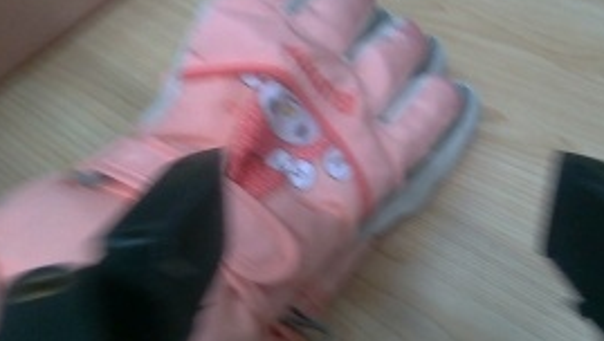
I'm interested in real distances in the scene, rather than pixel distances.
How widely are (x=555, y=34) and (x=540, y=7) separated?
0.025m

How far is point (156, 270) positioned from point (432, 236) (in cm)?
17.1

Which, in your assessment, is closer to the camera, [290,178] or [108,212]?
[108,212]

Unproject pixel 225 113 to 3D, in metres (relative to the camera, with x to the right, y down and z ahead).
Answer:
(-0.025, -0.019, 0.163)

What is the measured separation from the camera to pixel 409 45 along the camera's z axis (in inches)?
7.98

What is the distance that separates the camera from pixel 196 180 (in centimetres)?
8.5

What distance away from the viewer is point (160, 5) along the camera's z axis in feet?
1.151

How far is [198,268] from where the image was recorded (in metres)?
0.080

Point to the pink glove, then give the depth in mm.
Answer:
(302, 133), 170 mm

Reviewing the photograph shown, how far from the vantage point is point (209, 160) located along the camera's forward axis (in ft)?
0.306

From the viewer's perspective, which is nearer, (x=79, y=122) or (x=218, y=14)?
(x=218, y=14)

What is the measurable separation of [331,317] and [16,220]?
12.3cm

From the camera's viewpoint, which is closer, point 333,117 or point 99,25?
point 333,117

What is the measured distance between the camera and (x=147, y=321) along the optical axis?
0.069 metres

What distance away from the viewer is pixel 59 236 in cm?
12.1

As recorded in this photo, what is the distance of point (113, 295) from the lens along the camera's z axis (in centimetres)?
6.8

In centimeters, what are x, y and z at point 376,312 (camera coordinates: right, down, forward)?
(3.1, 6.0, 20.4)
